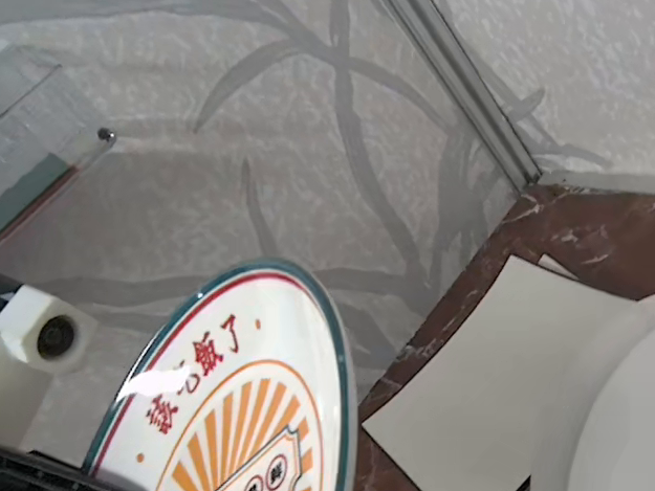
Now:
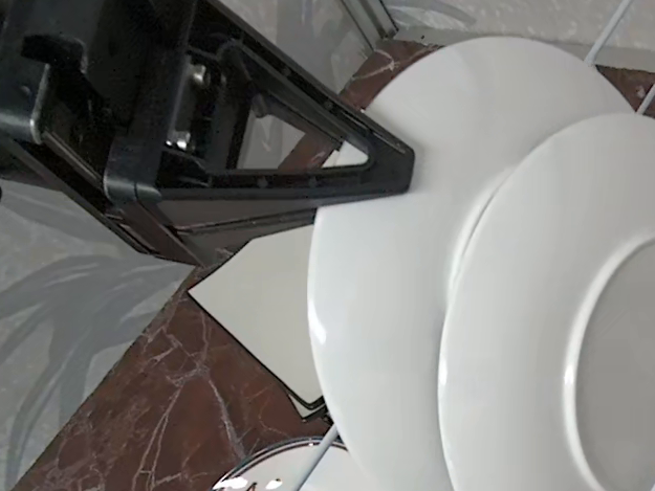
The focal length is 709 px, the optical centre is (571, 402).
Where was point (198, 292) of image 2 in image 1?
[368, 423]
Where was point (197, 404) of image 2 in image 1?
out of view
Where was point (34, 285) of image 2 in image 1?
hidden
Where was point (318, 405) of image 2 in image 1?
out of view
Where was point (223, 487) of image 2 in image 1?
out of view
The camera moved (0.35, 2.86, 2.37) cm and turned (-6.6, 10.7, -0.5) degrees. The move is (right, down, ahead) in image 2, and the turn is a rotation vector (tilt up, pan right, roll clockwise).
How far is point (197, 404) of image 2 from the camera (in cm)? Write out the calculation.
Same point in image 1: out of view, so can't triangulate
Estimated depth ≈ 58.2 cm
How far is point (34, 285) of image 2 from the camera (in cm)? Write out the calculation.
Same point in image 1: hidden, so can't triangulate
Estimated depth ≈ 64.5 cm
